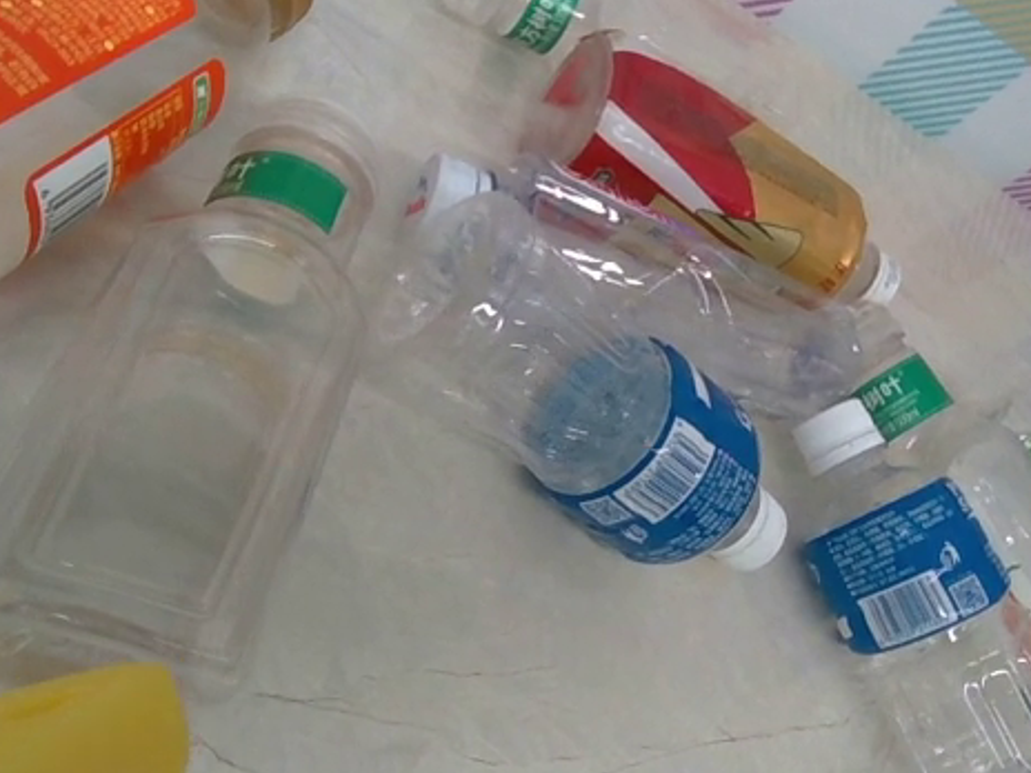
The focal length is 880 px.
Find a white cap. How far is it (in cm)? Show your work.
Pixel: (843, 432)
Opposite edges: (800, 452), (872, 418)
Apparent size = √((872 - 800)² + (452 - 418)²) = 80 px
Real size ≈ 3.1 cm
Distance from the camera = focal length × real size / apparent size = 880 × 3.1 / 80 = 34.1 cm
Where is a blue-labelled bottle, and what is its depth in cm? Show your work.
Pixel: (647, 454)
Opposite edges: (529, 469), (646, 338)
Apparent size = √((646 - 529)² + (469 - 338)²) = 176 px
Real size ≈ 5.1 cm
Distance from the camera = focal length × real size / apparent size = 880 × 5.1 / 176 = 25.5 cm
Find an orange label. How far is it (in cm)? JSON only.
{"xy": [14, 23], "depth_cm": 18.3}
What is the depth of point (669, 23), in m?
0.487
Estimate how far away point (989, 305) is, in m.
0.574
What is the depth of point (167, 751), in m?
0.091
